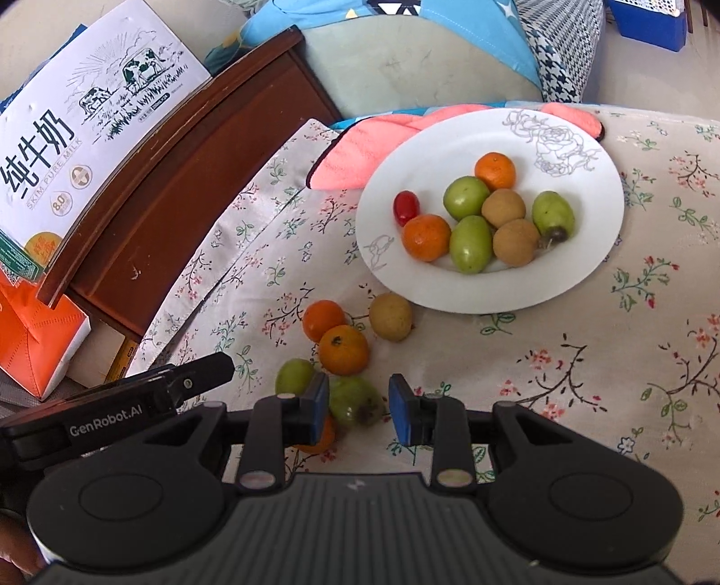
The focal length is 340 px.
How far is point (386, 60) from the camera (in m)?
0.347
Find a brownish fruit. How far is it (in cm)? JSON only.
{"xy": [516, 240], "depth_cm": 17.0}
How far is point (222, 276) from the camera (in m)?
0.369
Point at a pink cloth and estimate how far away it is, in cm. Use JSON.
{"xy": [348, 163], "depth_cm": 31.6}
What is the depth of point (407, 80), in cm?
36.1
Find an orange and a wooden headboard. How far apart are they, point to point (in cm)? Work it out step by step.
Orange: pixel (426, 234), depth ≈ 20.0 cm
Wooden headboard: pixel (133, 242), depth ≈ 32.5 cm
Offset in the image plane ≈ 30.3 cm
Depth offset = 32.5 - 20.0 = 12.5 cm
Straight-line distance = sqrt(offset in the image plane^2 + depth offset^2) = sqrt(30.3^2 + 12.5^2) = 32.8 cm
